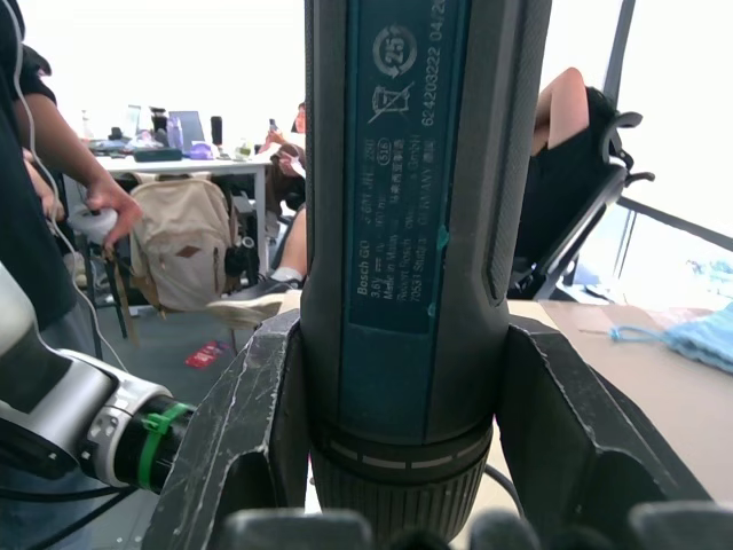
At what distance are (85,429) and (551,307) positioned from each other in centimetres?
59.7

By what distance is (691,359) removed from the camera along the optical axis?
1.806 feet

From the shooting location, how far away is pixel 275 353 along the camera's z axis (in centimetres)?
7.3

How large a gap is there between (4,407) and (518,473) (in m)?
0.30

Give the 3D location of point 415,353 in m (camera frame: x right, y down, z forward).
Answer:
(0.007, 0.013, 0.072)

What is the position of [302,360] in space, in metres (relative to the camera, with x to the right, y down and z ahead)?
(-0.012, 0.016, 0.081)

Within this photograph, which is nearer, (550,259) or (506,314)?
(506,314)

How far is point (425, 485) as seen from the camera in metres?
0.08

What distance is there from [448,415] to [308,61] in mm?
61

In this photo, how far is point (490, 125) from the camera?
61 mm

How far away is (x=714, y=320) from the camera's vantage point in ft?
2.00

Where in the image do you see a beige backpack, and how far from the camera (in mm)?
(184, 258), 1240 mm

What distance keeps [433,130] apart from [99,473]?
0.30m

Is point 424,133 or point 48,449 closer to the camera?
point 424,133

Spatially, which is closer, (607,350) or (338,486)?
(338,486)

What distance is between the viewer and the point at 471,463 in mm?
83

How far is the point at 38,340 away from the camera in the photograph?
0.904 feet

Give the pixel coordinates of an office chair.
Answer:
(614, 172)

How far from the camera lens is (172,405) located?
281mm

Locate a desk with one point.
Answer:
[184,167]
